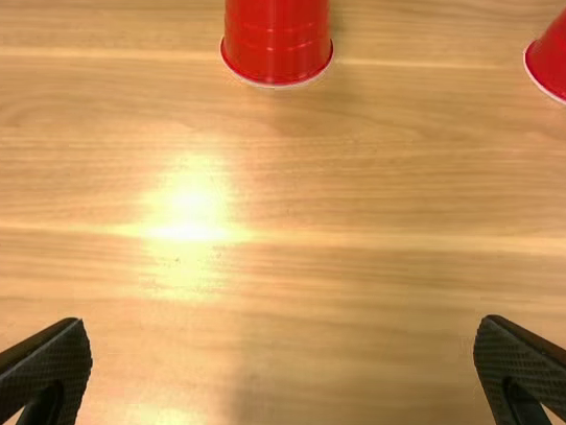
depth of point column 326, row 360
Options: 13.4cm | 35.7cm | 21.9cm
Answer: 21.9cm
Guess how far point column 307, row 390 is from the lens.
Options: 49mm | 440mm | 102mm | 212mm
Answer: 212mm
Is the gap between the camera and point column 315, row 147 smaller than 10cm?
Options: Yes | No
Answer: No
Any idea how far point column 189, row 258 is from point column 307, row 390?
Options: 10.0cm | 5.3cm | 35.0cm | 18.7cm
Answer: 10.0cm
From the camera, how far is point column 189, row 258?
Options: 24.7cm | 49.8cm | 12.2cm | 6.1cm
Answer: 24.7cm
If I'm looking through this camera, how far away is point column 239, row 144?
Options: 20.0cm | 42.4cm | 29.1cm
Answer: 29.1cm
